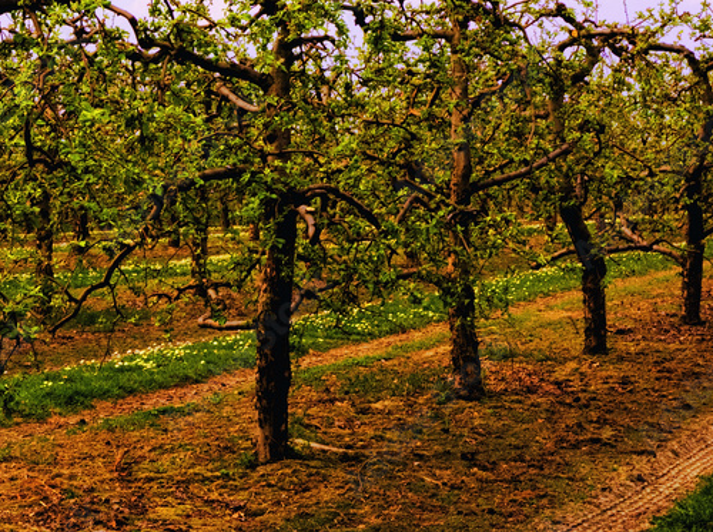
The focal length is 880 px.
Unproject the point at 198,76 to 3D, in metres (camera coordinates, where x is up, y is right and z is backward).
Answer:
(3.15, -2.62, -14.29)

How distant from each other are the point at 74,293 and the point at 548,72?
71.1 ft

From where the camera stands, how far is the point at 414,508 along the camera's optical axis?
14402 millimetres

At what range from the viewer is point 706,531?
42.5 ft

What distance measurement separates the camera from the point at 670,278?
120 ft

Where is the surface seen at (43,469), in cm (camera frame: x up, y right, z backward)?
(-365, -564, -1571)

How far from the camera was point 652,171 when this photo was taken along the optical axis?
24617mm

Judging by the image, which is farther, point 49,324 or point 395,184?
point 395,184

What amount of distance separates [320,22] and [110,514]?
27.3 feet

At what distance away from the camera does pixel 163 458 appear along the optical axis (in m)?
16.4

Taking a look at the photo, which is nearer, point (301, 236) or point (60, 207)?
point (60, 207)

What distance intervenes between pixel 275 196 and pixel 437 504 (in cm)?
586

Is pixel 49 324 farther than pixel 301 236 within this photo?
No

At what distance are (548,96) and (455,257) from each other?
8982 millimetres

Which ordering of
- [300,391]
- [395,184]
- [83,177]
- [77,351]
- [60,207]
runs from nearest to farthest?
[83,177]
[60,207]
[395,184]
[300,391]
[77,351]

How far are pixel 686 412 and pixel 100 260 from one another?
32.4 m

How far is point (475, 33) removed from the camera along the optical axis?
1879 cm

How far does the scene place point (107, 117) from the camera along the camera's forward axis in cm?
914

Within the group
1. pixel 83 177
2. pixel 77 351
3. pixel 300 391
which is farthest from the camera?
pixel 77 351

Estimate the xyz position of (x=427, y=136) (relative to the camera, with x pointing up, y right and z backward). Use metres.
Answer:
(2.47, 1.33, -16.59)

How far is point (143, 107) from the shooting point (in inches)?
400

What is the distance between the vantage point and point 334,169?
13.9m

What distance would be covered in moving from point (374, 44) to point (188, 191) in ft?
12.4
